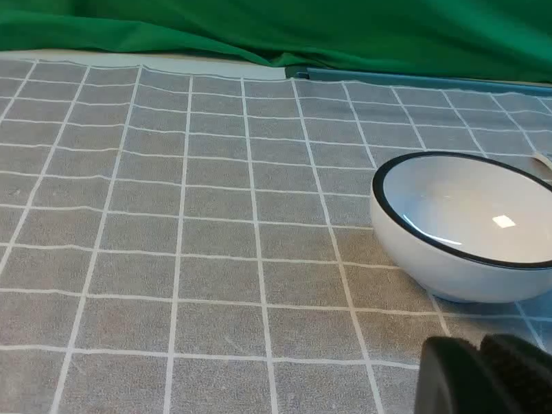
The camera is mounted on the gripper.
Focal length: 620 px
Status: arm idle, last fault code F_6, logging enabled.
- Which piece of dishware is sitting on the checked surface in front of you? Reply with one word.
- Bowl
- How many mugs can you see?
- None in view
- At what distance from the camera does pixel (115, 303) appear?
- The photo places pixel (115, 303) at a depth of 0.321 m.
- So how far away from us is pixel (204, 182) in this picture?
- The range from the camera to pixel (204, 182) is 0.432 m.
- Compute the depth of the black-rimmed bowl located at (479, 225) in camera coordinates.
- The estimated depth of the black-rimmed bowl located at (479, 225) from the camera is 0.379 m.
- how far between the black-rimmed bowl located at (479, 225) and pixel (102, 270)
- The distance from the black-rimmed bowl located at (479, 225) to pixel (102, 270) is 0.222 m.
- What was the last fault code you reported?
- The last fault code was F_6.
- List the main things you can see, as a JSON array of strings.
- ["white bowl with black rim", "grey cloth with white grid lines", "green cloth", "black gripper"]
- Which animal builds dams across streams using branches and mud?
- The beaver
